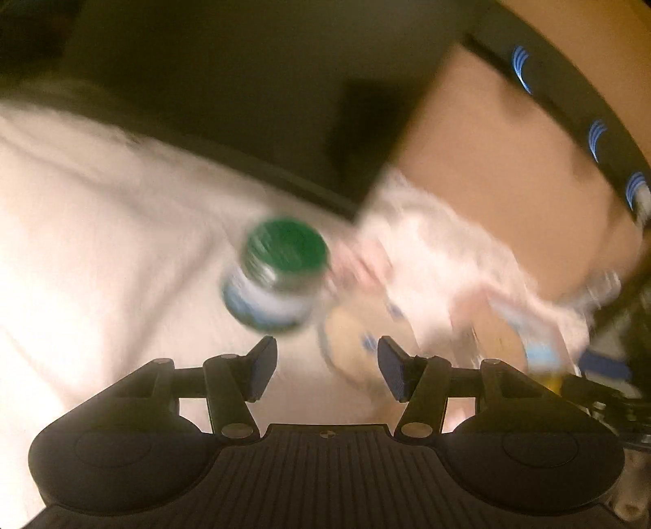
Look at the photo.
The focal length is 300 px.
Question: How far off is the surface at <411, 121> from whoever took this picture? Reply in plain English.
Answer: The surface at <411, 121> has a depth from the camera of 21.5 centimetres.

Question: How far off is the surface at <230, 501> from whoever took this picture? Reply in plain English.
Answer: The surface at <230, 501> has a depth from the camera of 4.1 centimetres.

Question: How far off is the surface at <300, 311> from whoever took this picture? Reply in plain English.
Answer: The surface at <300, 311> has a depth from the camera of 23.4 centimetres.

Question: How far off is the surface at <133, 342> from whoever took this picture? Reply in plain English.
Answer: The surface at <133, 342> has a depth from the camera of 18.6 centimetres.

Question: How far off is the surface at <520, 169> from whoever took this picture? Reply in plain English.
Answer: The surface at <520, 169> has a depth from the camera of 34.0 centimetres.

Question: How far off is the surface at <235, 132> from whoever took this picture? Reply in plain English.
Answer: The surface at <235, 132> has a depth from the camera of 23.1 centimetres.

